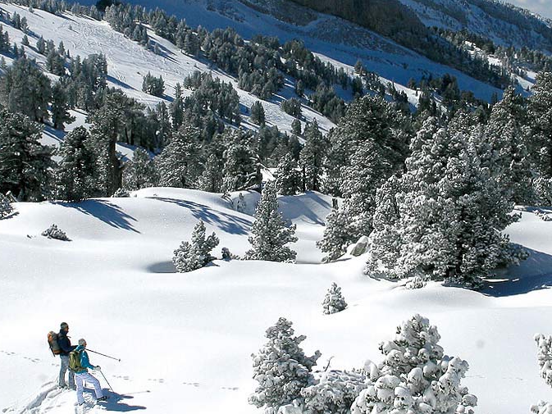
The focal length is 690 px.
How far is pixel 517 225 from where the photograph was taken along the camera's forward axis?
35286 mm

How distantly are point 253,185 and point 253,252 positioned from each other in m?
28.9

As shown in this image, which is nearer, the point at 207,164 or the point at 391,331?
the point at 391,331

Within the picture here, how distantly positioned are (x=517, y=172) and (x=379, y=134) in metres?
10.3

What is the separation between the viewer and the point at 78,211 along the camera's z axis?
141 feet

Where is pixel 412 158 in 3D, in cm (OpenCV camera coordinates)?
(592, -212, 3012)

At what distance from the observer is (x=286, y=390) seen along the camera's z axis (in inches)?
582

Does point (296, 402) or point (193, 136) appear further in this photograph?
point (193, 136)

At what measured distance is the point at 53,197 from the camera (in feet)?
170

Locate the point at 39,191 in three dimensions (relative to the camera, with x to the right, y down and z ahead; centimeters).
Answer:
(-1667, -112, 4891)

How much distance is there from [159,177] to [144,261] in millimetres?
40770

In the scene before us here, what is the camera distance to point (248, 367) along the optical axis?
66.1 feet

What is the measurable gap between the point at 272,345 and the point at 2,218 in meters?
31.0

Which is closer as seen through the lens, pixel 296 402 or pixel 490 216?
pixel 296 402

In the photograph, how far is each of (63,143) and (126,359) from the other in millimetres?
35090

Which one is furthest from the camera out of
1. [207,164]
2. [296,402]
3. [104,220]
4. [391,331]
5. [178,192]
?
[207,164]

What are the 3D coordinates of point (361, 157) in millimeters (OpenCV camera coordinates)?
(5826, -3385, 47349)

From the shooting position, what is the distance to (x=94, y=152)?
2102 inches

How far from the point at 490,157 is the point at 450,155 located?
5.41ft

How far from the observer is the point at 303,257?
144 ft

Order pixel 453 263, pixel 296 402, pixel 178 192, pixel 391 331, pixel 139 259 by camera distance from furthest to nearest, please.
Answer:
pixel 178 192, pixel 139 259, pixel 453 263, pixel 391 331, pixel 296 402

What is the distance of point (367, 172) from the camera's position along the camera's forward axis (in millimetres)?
46778

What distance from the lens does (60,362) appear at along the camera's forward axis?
62.5ft
